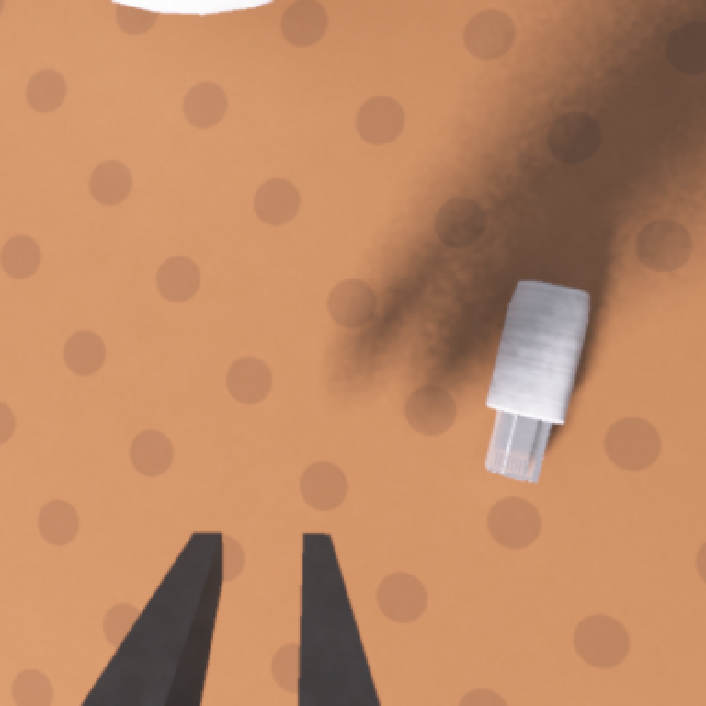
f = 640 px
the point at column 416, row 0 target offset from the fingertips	1 inch to the right, 5 inches up, 3 inches forward
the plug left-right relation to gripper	right
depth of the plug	6 inches
